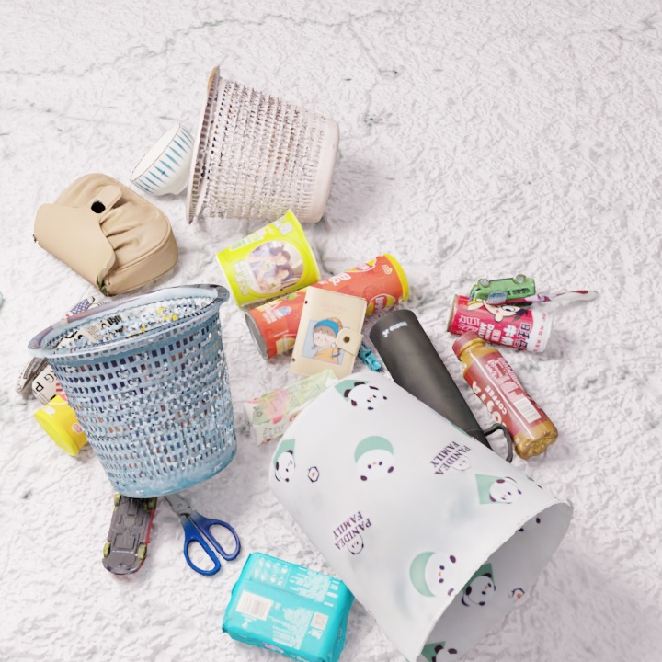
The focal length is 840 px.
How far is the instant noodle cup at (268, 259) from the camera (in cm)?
115.8
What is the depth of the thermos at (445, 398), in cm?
104.8
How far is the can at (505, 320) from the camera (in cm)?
111.8
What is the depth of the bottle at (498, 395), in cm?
105.5
